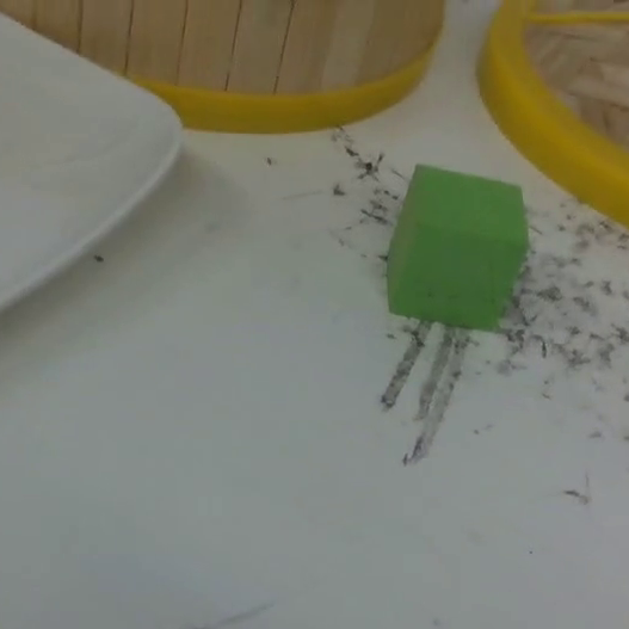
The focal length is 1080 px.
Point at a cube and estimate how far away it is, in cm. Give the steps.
Pixel: (462, 224)
Opposite edges: (442, 323), (474, 176)
Apparent size = √((474 - 442)² + (323 - 176)²) = 150 px
Real size ≈ 4.7 cm
Depth = focal length · real size / apparent size = 1080 · 4.7 / 150 = 33.8 cm
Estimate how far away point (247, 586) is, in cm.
26.2
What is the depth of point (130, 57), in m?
0.385
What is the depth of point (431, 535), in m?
0.284
